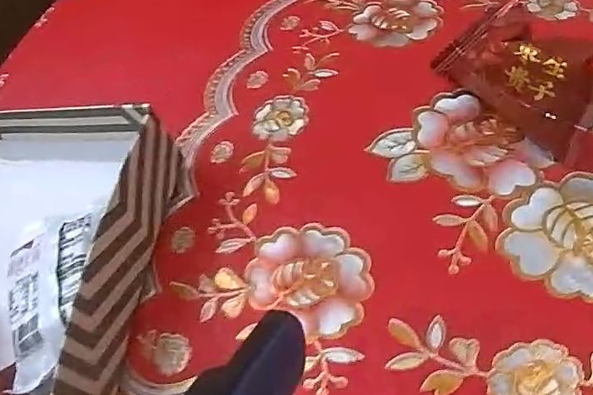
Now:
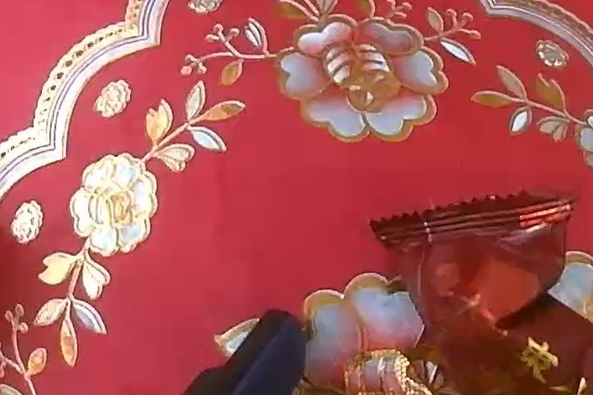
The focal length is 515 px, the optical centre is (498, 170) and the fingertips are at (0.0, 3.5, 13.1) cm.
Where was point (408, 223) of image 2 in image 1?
[449, 53]
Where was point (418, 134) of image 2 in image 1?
[438, 32]
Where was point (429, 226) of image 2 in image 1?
[460, 48]
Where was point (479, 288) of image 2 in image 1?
[489, 46]
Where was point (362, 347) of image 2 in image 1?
[450, 124]
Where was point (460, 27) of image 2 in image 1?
out of view
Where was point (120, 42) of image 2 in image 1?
[246, 57]
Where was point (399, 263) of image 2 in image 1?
[453, 79]
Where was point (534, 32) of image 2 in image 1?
out of view
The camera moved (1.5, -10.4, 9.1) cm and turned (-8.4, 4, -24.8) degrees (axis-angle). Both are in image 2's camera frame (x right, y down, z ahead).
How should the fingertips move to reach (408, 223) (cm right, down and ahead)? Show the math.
In image 1: (449, 53)
Lens distortion: small
Corrected for the turn = (449, 53) rotated by (8.4, -4, 24.8) degrees = (484, -47)
Parallax in y = -47 - 223 = -270 px
Pixels from centre = -47 - 170 = -217 px
Depth = (focal length * move down - pixels from centre * move ahead) / parallax = (515 * (-10.4) - (-217) * 9.1) / (-270) = (-5356 - (-1974.7)) / (-270) = -3381.3 / (-270) = 12.5 cm
Right of the camera = (x - centre x) * depth / focal length = (408 - 498) * 12.5 / 515 = -2.2 cm
Down from the camera = (y - centre y) * depth / focal length = (223 - 170) * 12.5 / 515 = 1.3 cm
From the fingertips = (right, down, depth) - fingertips = (-2.2, 1.3, 12.5) - (0.0, 3.5, 13.1) = (-2.2, -2.2, -0.6) cm
Between the fingers? no
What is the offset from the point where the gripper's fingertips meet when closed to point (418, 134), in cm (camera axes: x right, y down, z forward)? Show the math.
In image 1: (438, 32)
Lens distortion: small
Corrected for the turn = (438, 32) rotated by (8.4, -4, 24.8) degrees = (482, -73)
Parallax in y = -73 - 134 = -207 px
Pixels from centre = -73 - 170 = -243 px
Depth = (focal length * move down - pixels from centre * move ahead) / parallax = (515 * (-10.4) - (-243) * 9.1) / (-207) = (-5356 - (-2211.3)) / (-207) = -3144.7 / (-207) = 15.2 cm
Right of the camera = (x - centre x) * depth / focal length = (418 - 498) * 15.2 / 515 = -2.4 cm
Down from the camera = (y - centre y) * depth / focal length = (134 - 170) * 15.2 / 515 = -1.1 cm
From the fingertips = (right, down, depth) - fingertips = (-2.4, -1.1, 15.2) - (0.0, 3.5, 13.1) = (-2.4, -4.6, 2.1) cm
Between the fingers? no
